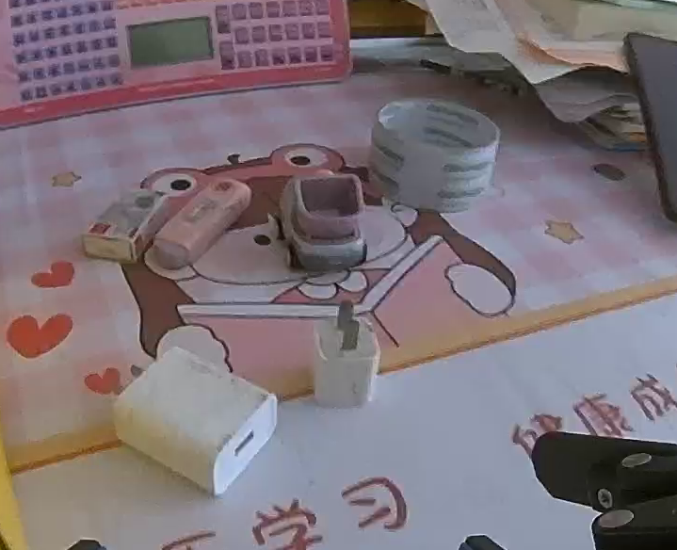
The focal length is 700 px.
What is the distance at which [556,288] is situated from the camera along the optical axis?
389 millimetres

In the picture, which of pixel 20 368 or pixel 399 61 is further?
pixel 399 61

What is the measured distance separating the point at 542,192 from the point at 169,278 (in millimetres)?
266

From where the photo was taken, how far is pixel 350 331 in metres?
0.29

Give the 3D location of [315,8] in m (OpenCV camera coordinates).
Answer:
(-0.017, -0.235, 0.588)

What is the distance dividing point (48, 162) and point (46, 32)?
0.13 metres

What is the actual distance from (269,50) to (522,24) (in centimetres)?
21.0

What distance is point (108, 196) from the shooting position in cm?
43.1

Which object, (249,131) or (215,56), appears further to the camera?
(215,56)

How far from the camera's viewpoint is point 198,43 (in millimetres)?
555

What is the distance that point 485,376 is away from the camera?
12.84 inches

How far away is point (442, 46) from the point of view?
681mm

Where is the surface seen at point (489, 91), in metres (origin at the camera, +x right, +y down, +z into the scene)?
(0.139, -0.171, 0.627)

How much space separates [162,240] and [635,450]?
281 mm

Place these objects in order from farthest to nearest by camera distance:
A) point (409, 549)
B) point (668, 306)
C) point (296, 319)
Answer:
point (668, 306), point (296, 319), point (409, 549)

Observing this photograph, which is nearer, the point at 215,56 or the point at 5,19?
the point at 5,19

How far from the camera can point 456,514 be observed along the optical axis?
262 millimetres

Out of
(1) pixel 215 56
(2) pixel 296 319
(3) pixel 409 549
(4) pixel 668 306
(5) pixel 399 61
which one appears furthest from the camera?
(5) pixel 399 61

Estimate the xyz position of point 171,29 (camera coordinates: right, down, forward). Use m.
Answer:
(-0.132, -0.205, 0.545)

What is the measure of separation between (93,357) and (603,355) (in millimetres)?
255

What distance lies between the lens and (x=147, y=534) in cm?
24.1

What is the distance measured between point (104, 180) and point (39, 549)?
27.6cm

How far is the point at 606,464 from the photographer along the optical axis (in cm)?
15.1
